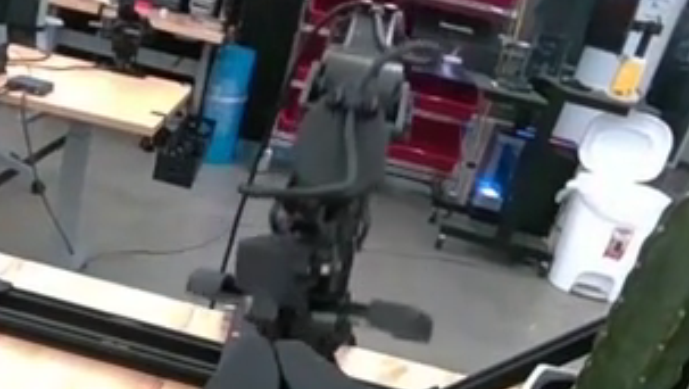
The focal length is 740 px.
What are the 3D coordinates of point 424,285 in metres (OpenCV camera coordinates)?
(0.358, 0.432, 3.573)

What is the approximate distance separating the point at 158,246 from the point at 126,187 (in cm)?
70.1

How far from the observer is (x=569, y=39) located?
4.645 meters

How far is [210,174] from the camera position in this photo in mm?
4347

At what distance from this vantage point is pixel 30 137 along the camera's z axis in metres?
3.583

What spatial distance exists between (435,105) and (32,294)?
13.366ft

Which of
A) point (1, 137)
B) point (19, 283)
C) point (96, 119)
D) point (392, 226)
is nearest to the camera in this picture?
point (19, 283)

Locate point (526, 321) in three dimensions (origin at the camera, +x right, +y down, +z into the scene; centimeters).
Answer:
(80.0, 58.0, 348.3)

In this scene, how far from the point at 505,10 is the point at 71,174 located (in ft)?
10.253

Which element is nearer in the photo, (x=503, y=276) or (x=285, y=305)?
(x=285, y=305)

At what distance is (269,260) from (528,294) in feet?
11.492

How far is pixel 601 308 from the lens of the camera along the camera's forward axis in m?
3.896

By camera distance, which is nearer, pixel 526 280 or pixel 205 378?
pixel 205 378

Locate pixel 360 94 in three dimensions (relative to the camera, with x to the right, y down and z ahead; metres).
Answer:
(0.008, -0.065, 0.498)

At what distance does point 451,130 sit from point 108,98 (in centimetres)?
289.9

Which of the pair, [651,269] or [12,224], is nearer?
[651,269]

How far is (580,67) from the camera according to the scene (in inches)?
156.79

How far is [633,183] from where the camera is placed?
389.8cm

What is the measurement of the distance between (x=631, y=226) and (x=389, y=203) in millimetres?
1410

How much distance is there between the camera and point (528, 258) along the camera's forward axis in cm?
430.0

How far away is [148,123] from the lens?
6.726 feet

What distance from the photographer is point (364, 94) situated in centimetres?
50.0

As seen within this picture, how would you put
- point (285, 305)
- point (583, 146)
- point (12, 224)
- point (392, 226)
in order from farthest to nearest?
point (392, 226), point (583, 146), point (12, 224), point (285, 305)
